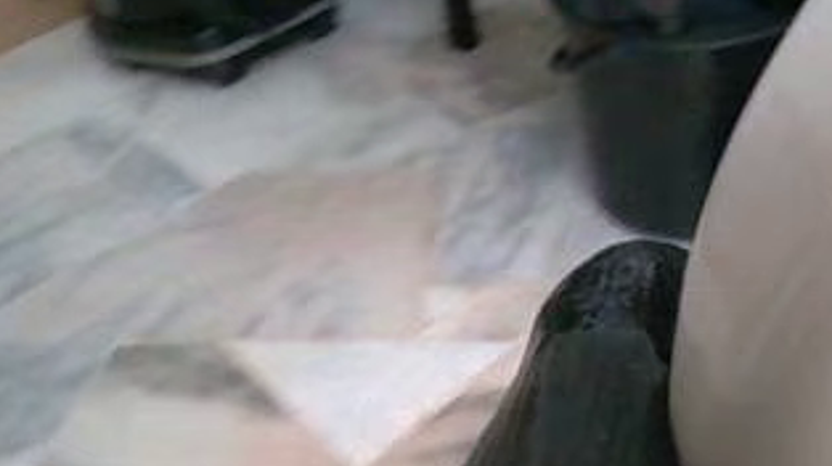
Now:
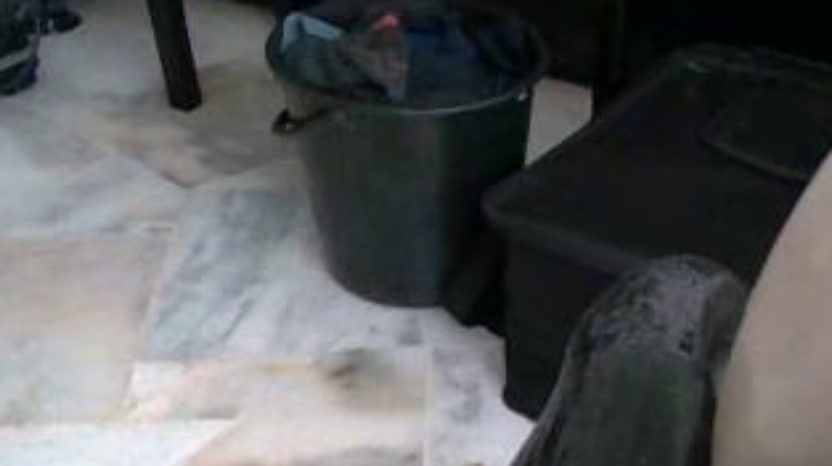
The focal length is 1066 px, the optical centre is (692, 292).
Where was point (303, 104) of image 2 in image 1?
[579, 41]
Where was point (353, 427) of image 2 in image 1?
hidden
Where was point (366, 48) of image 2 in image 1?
out of view
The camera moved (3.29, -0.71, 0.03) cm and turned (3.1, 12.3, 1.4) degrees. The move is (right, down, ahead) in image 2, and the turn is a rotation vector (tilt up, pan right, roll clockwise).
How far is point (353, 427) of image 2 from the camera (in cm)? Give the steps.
Match in image 1: hidden, so can't triangulate
Depth: about 101.4 cm
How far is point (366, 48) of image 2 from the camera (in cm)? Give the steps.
Match in image 1: out of view, so can't triangulate
Depth: about 103.9 cm
